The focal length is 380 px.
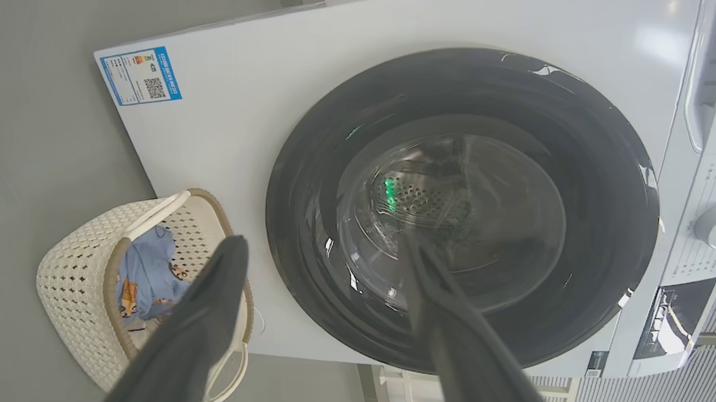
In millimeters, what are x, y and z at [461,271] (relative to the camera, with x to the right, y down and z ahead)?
(149, 102, 578)

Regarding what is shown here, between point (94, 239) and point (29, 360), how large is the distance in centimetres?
14.8

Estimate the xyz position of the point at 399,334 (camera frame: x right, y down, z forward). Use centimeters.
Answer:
(6.0, 19.6, 58.3)

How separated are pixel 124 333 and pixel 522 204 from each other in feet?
1.584

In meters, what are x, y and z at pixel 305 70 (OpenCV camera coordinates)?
(-0.061, -0.150, 0.427)

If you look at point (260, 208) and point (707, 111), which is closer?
point (707, 111)

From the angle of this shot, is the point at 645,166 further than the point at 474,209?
No

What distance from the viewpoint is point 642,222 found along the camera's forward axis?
1.397 ft

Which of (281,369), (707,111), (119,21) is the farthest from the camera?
(281,369)

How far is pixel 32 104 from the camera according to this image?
400mm

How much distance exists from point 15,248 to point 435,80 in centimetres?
48.2

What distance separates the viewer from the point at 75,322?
0.404m

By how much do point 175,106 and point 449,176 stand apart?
1.216 ft

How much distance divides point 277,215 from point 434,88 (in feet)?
0.831

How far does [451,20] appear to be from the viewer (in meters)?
0.384

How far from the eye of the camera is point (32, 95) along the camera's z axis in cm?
40.0

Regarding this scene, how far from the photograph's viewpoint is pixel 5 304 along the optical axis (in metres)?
0.377

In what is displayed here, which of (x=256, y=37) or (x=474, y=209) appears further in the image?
(x=474, y=209)

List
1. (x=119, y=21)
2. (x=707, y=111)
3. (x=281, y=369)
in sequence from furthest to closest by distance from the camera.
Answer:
1. (x=281, y=369)
2. (x=119, y=21)
3. (x=707, y=111)

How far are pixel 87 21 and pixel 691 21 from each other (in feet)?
2.237

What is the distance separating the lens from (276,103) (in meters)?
0.454

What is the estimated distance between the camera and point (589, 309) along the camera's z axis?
0.500 meters

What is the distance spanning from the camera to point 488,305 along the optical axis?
56.5 centimetres
